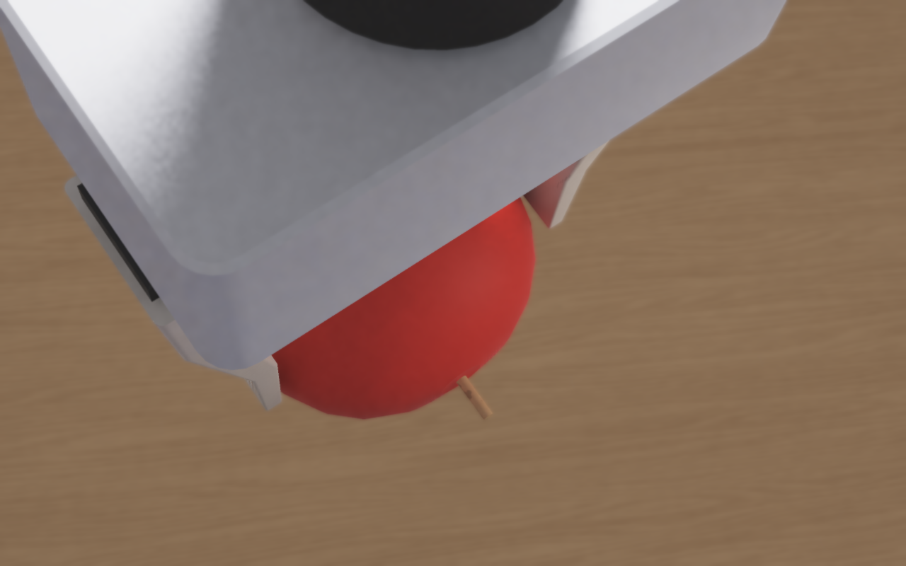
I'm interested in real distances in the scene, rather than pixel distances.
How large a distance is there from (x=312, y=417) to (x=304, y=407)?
0.60 inches

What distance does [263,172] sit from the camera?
0.187 m

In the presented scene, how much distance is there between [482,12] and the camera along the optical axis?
183 millimetres

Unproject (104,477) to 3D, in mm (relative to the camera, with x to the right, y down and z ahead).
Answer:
(-361, 201, 1586)

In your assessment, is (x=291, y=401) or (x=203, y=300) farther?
(x=291, y=401)

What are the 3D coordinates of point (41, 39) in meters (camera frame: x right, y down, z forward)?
(-0.051, -0.030, 0.190)

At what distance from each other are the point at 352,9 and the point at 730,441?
156.3cm

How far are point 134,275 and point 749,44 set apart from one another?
0.102 meters

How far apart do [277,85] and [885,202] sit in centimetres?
181.0

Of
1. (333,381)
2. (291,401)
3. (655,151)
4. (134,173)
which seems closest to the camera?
(134,173)

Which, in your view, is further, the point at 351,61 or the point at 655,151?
the point at 655,151

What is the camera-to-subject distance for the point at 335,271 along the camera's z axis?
206 millimetres

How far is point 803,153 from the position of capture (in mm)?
1935

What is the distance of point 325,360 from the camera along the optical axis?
0.309 meters

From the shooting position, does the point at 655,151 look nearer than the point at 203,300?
No

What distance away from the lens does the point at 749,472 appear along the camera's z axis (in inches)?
66.29

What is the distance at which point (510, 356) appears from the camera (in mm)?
1724

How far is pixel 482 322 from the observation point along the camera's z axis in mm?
315

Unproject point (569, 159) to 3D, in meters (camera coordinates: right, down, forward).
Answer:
(0.018, -0.019, 0.232)

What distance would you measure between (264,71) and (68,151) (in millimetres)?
43

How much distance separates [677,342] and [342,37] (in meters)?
1.594

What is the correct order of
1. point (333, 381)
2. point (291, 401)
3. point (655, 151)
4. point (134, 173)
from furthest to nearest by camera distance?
point (655, 151)
point (291, 401)
point (333, 381)
point (134, 173)

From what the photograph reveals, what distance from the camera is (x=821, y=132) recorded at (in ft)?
6.420
